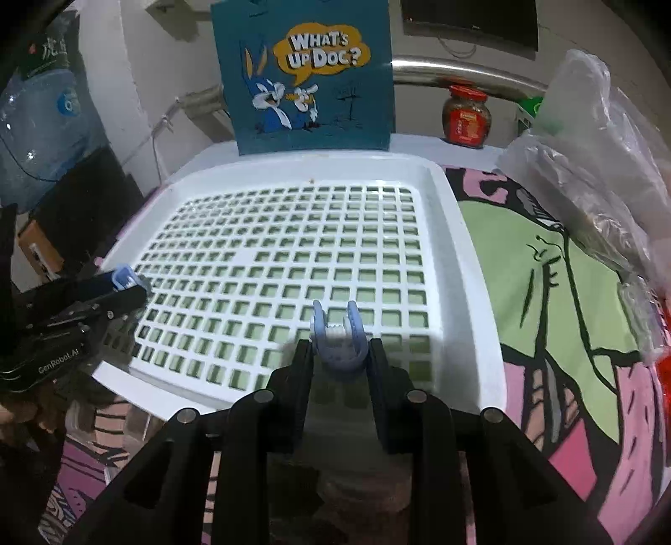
does the white slotted tray located at (465, 234) exceed 0.2 metres in distance from the camera
Answer yes or no.
No.
The spot at pixel (512, 158) vs the spot at pixel (294, 373): how much deeper into the scene is the first? Tell me briefly.
Close to 0.140 metres.
the spot at pixel (285, 147) or the spot at pixel (212, 340) nearer to camera
Tell me briefly.
Pretty sure it's the spot at pixel (212, 340).
How far does the camera sit from the spot at pixel (342, 127)? Tell me briefly.
About 0.331 metres from the camera.
Could you estimate how far the spot at pixel (286, 118) is from the camera? Tell me briefly.
Estimated at 0.336 metres.
What's the distance from my viewpoint to the spot at pixel (246, 123)? Tell me briefly.
Somewhere near 0.344 metres.
